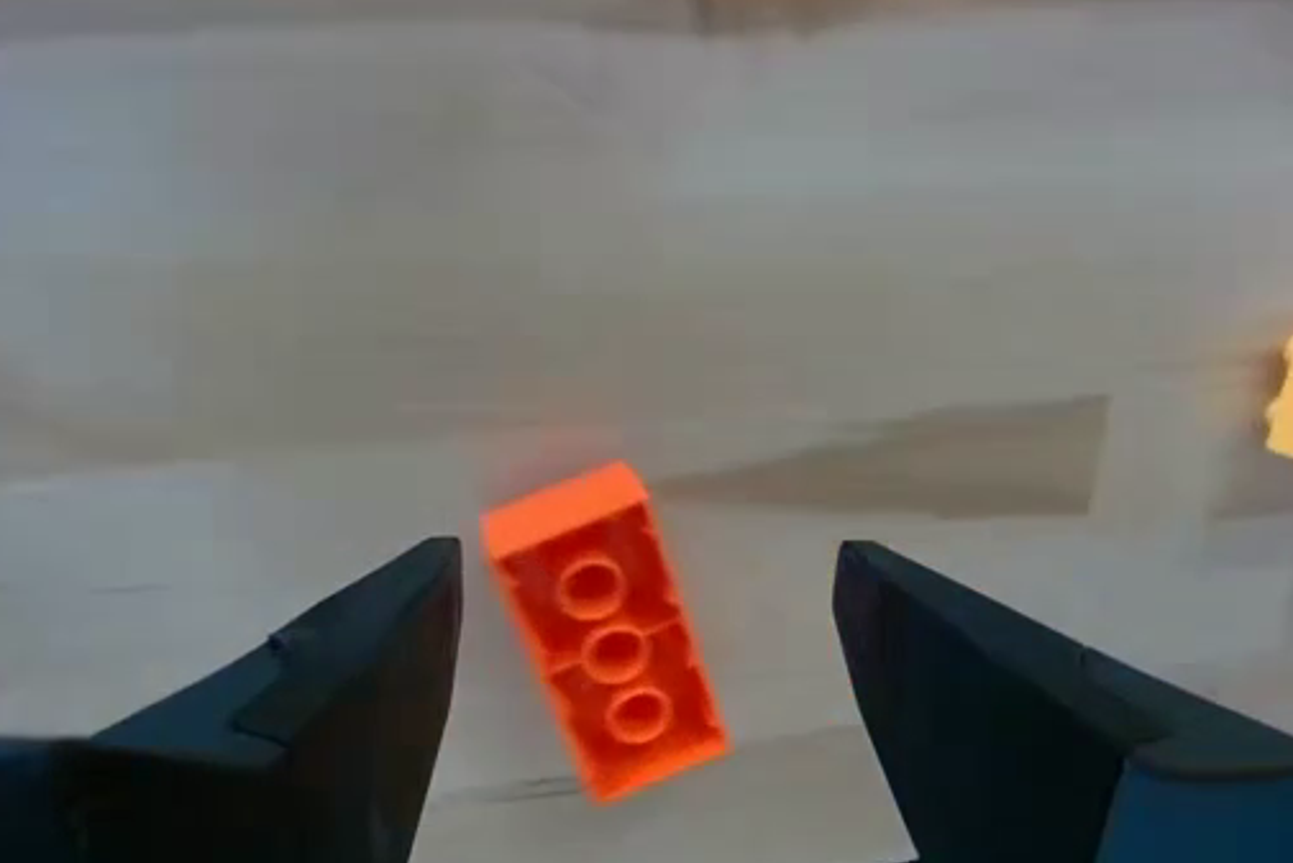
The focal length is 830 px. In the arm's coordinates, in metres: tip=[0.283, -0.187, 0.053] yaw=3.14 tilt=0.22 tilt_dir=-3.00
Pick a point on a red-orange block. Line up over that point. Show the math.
Red-orange block: pixel (608, 638)
Where the gripper would land: (567, 427)
Error right in the image ≈ 0.004 m
Error up in the image ≈ -0.039 m
Image right, in the arm's axes = (cos(yaw), sin(yaw)) = (cos(3.14), sin(3.14)) = (-1.000, 0.002)
Image up, in the arm's axes = (-sin(yaw), cos(yaw)) = (-0.002, -1.000)
Move = error right × image right + error up × image up = 0.004 × (-1.000, 0.002) + (-0.039) × (-0.002, -1.000) = (-0.004, 0.039) m
New position = tip + move = (0.283, -0.187) + (-0.004, 0.039) = (0.279, -0.148) m
Distance to move = √((-0.004)² + 0.039²) = 0.039 m
Lined up before the move (within 0.02 m)? 0.039 ≥ 0.02, so no
